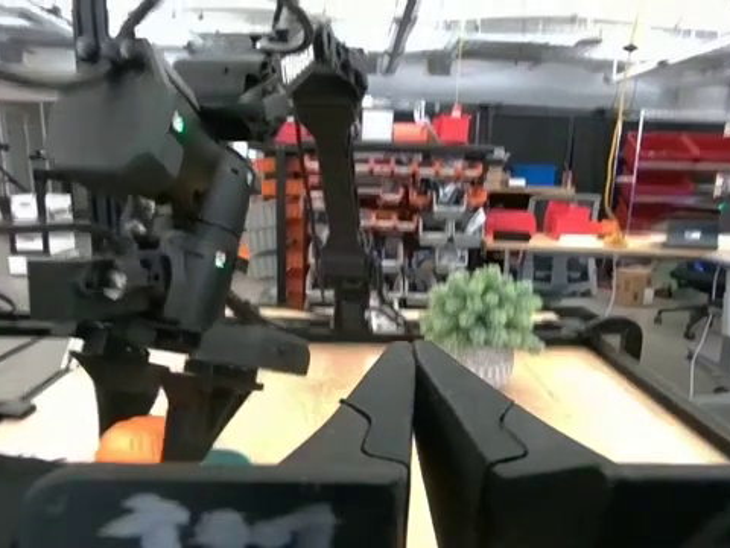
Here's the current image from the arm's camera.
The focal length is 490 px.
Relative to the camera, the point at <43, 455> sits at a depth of 1.4 feet.
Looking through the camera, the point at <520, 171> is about 12.3 feet away.
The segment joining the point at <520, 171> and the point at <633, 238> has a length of 4.8 feet.
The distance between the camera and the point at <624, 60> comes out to 14.4 feet.
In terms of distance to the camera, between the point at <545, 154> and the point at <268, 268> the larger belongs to the point at <545, 154>.
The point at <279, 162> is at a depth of 8.1 feet.
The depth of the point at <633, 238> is 7.9 feet.
